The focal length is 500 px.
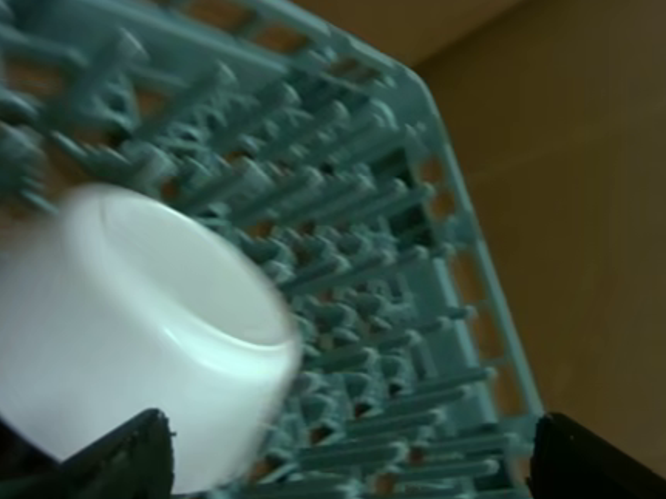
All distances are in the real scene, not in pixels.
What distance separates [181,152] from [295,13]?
4.58 inches

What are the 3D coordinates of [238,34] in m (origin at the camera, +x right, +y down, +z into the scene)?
(-0.059, -0.135, 0.317)

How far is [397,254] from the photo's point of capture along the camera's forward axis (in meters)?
0.48

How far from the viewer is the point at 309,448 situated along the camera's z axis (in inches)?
12.23

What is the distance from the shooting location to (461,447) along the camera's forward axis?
42.5 centimetres

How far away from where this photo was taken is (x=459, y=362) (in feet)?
1.47

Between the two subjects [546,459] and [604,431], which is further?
[604,431]

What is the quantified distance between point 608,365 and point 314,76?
46.8cm

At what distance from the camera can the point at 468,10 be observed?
0.60m

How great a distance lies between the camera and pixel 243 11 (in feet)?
1.01

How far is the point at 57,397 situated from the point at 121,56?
159 millimetres

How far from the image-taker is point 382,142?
18.81 inches

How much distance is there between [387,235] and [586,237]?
272mm

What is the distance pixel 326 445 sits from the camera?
31.7cm

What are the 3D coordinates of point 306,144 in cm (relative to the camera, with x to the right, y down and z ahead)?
(-2.1, -8.7, 41.7)

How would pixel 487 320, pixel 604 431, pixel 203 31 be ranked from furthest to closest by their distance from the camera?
1. pixel 604 431
2. pixel 487 320
3. pixel 203 31

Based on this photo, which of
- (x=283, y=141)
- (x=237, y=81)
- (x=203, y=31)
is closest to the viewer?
(x=203, y=31)

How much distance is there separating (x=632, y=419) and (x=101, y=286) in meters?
0.61

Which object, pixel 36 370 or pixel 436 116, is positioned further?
pixel 436 116

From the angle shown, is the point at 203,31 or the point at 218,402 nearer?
the point at 218,402

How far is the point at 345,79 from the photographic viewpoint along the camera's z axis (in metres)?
0.41

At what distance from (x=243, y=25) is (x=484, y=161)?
17.05 inches

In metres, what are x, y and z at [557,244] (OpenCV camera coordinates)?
(0.276, -0.006, 0.607)
